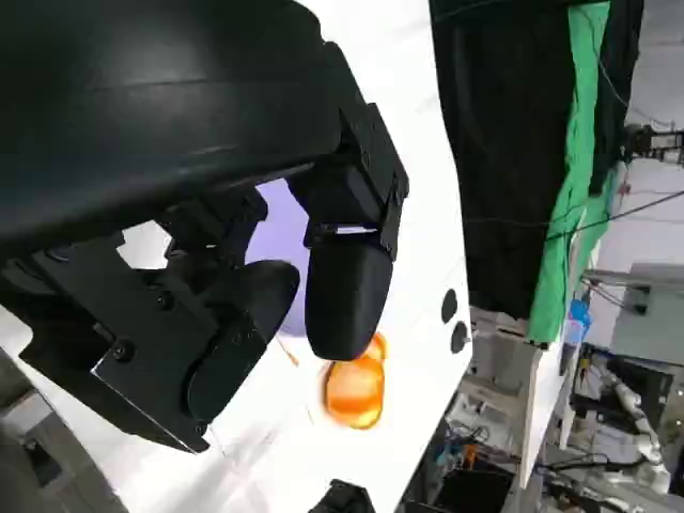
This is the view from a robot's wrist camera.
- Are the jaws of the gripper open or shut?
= The jaws of the gripper are open, with a gap between their tips.
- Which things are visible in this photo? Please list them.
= The photo shows a black gripper, a white table, a purple object, a glossy orange object, black and green fabric, cables, and workshop equipment in the background.
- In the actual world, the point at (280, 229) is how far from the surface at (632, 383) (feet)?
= 8.3
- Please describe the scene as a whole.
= A black robotic gripper extends over a white tabletop, on which a purple item and a shiny orange item are partly hidden behind its jaws. Beyond the table, dark and bright green fabric hangs near a cluttered work area with cables and equipment. The view is tilted, so the room appears turned on its side.
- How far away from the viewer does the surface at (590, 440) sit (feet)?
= 9.5
